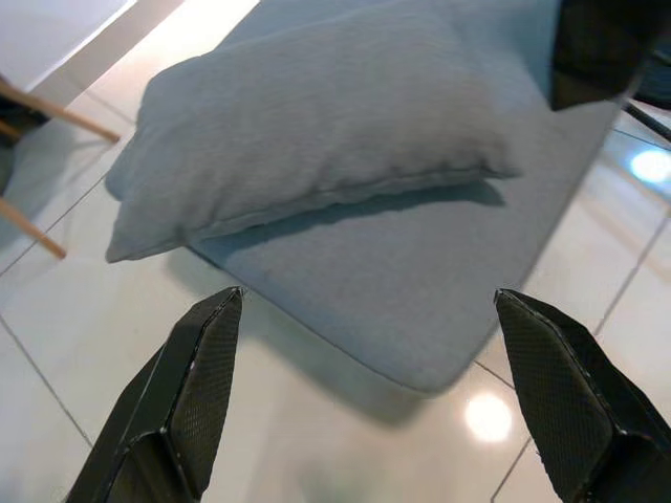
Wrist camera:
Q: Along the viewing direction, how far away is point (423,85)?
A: Close to 37.7 cm.
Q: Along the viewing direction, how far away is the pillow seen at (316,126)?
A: Close to 37.8 cm.
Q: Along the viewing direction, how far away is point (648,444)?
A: Close to 6.5 cm.
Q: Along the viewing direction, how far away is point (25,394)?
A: Close to 90.0 cm.
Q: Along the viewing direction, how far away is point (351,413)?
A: Close to 76.3 cm.
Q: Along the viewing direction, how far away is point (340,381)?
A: Close to 79.5 cm.
